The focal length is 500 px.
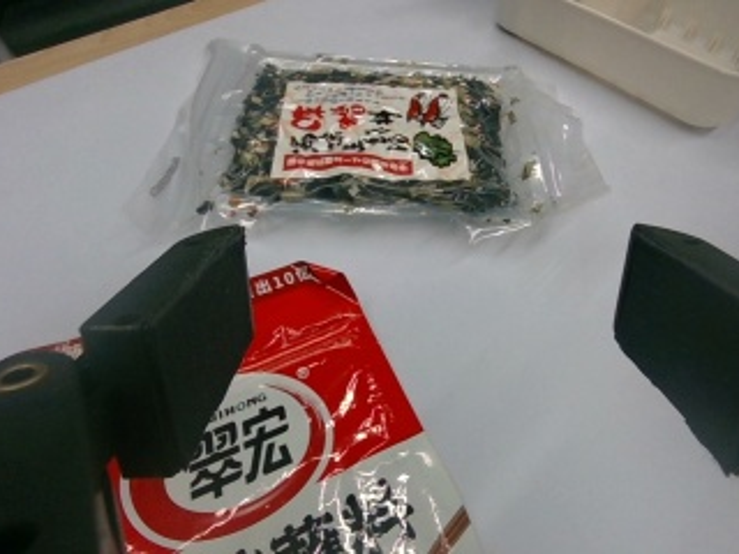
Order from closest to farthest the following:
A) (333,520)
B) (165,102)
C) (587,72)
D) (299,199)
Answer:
(333,520)
(299,199)
(165,102)
(587,72)

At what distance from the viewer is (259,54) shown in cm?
38.1

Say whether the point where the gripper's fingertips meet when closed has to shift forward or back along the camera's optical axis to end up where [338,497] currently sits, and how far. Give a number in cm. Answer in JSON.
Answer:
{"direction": "forward", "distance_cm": 9.8}

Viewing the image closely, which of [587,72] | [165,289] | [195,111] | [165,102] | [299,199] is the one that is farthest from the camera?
[587,72]

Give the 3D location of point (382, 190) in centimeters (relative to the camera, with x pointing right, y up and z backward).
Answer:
(0.8, 5.0, -29.0)

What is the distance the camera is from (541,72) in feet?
1.319

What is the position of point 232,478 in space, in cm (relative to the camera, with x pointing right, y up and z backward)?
(-5.6, -8.3, -20.9)

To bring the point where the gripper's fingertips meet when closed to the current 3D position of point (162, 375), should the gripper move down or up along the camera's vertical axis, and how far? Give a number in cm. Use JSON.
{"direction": "down", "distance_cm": 1.8}

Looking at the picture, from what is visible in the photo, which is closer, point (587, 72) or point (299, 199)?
point (299, 199)

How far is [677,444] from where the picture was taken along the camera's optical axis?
8.72 inches

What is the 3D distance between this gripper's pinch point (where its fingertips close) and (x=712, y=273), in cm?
5.3

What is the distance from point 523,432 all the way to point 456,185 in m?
0.144

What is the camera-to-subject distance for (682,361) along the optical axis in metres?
0.082

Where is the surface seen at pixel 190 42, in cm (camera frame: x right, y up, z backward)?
(-14.2, 18.7, -40.8)

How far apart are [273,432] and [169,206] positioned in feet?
0.484

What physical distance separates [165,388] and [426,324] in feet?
0.634

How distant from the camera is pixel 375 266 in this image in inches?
10.98

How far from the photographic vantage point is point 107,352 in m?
0.070

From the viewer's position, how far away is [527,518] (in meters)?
0.203

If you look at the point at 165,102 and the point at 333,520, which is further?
the point at 165,102

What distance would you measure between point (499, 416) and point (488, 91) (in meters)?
0.242

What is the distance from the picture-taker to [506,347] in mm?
250

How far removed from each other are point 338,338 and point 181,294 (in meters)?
0.168

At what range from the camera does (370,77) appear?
1.198 feet

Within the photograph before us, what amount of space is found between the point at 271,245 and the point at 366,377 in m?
0.097

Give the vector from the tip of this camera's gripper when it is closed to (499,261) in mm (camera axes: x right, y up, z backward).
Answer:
(63, 4, -176)

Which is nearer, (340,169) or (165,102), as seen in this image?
(340,169)
